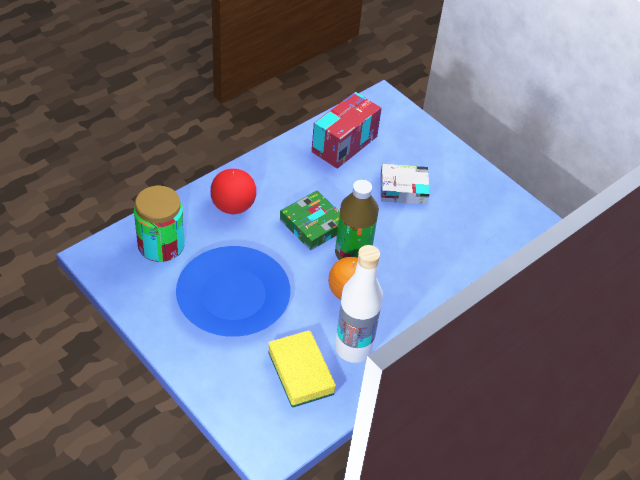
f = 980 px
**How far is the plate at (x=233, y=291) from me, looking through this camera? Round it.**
160 cm

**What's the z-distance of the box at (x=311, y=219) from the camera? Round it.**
169 cm

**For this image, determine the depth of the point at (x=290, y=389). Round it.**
146 cm

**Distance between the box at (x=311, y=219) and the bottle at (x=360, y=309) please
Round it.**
30 cm

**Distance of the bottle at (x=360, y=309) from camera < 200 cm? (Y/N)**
Y

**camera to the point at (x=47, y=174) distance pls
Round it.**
300 cm

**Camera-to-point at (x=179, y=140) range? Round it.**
313 cm

